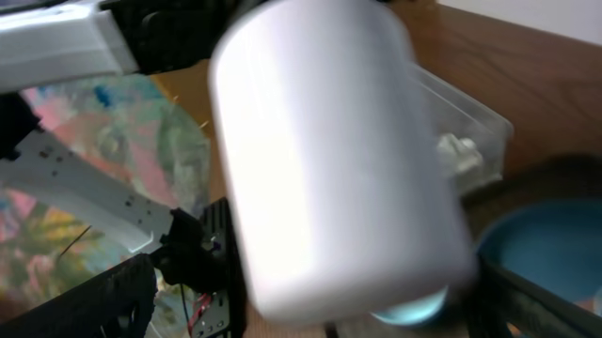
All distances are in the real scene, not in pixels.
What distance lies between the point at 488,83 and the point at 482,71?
4.2 centimetres

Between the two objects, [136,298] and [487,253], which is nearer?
[136,298]

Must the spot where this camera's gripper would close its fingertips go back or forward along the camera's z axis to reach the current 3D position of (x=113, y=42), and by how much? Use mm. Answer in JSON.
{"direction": "forward", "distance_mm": 135}

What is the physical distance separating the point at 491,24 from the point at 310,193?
32.94 inches

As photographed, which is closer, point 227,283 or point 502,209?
point 502,209

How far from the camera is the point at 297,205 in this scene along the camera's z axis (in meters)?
0.072

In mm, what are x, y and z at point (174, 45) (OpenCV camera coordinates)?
(-94, -93, 231)

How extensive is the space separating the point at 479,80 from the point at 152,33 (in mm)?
591

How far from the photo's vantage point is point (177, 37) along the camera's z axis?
0.227 metres

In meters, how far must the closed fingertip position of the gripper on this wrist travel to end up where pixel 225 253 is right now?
0.490

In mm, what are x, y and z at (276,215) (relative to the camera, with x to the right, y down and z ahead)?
(-5, 12, 75)

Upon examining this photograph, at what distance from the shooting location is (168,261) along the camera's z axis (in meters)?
0.423

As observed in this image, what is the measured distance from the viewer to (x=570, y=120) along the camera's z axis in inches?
17.52

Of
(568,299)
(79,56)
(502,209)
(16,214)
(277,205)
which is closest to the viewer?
(277,205)

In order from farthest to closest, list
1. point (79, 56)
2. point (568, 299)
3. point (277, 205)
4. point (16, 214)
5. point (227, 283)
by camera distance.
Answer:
point (16, 214) → point (227, 283) → point (568, 299) → point (79, 56) → point (277, 205)

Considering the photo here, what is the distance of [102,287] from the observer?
0.243ft

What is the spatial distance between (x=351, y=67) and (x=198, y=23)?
0.184 meters

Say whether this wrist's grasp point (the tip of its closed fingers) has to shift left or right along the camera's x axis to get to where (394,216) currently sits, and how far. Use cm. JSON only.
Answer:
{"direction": "right", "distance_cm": 2.2}

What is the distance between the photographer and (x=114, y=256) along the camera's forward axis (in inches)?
46.33

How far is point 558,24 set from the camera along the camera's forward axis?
0.567 meters

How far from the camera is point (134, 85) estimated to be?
870 millimetres

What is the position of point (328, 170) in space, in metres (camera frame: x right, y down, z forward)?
(0.007, 0.001, 0.071)

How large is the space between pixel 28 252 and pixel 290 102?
4.670 feet

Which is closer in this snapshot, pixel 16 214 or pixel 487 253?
pixel 487 253

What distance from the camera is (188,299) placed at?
0.496m

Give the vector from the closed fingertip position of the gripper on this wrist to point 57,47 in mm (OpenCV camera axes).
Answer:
(-186, -128, 139)

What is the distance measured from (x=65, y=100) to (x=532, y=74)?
1.120 metres
